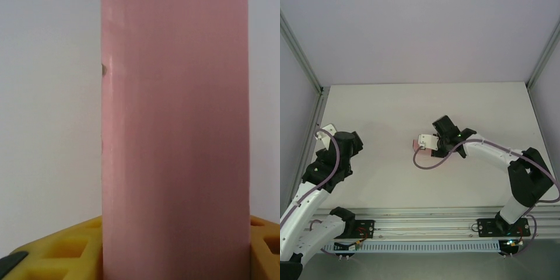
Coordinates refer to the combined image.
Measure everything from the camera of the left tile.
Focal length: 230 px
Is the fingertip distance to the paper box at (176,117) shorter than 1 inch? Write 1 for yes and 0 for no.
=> 0
